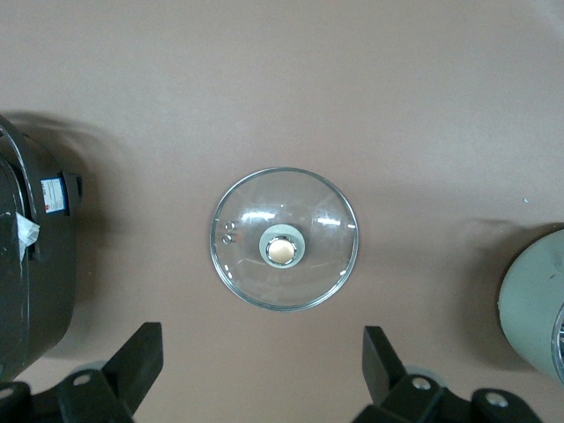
Prompt: how much further forward from the jaw tips to the big black rice cooker @ (31, 274)
a) 56 cm
b) 38 cm
c) 26 cm
d) 83 cm
Response: c)

Prompt: Lateral shift needed to align the end effector with the big black rice cooker @ (31, 274)?
a) left: 31 cm
b) right: 31 cm
Response: a)

